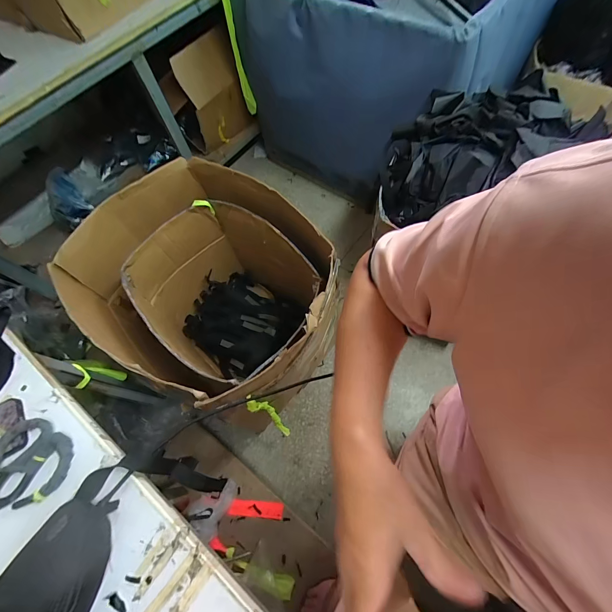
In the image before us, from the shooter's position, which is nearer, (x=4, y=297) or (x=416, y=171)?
(x=416, y=171)

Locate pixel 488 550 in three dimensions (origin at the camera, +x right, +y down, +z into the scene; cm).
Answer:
(20.1, 27.0, 33.8)

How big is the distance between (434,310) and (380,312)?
82 millimetres

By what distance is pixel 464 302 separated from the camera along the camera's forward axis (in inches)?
8.75

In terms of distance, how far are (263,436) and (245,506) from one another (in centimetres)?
26.6

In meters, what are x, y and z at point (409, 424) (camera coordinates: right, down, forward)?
(0.362, 0.416, 1.072)

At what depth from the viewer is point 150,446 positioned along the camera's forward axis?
2.558 ft

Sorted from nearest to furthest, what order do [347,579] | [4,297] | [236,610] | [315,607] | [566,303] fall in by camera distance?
[566,303] < [347,579] < [236,610] < [315,607] < [4,297]

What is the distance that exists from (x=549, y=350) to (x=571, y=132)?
83.2cm

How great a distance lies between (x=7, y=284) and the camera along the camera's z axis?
3.044ft

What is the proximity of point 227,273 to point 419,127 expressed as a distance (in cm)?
79.6

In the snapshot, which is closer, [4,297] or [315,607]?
[315,607]

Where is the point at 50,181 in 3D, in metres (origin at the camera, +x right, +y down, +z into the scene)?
(-0.964, -0.471, 1.158)

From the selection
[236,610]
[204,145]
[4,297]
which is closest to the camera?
[236,610]

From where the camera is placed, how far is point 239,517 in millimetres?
853

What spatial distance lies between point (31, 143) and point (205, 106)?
0.86 meters

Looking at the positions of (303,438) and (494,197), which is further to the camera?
(303,438)

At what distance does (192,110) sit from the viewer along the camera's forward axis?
123.6 cm

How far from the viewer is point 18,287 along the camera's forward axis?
93.3 centimetres

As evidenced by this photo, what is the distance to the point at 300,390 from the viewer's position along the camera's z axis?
1141mm

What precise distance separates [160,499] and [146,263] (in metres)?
0.69

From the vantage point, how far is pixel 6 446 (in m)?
0.41

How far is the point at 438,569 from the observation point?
0.22m
